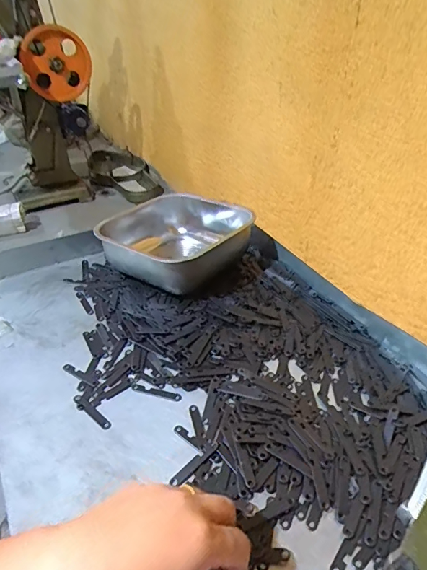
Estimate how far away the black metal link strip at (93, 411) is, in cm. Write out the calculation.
Edge pixels: (74, 396), (107, 429)
Actual size: about 4.4 cm
Apparent size = sqrt((107 - 74)^2 + (429 - 396)^2) = 47 px
Focal length: about 420 px
Depth = focal length * actual size / apparent size = 420 * 4.4 / 47 = 39.3 cm
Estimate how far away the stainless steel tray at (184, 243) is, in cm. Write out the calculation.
Edge pixels: (117, 270), (251, 211)
Actual size: about 20.6 cm
Apparent size = sqrt((251 - 117)^2 + (270 - 211)^2) = 146 px
Depth = focal length * actual size / apparent size = 420 * 20.6 / 146 = 59.3 cm
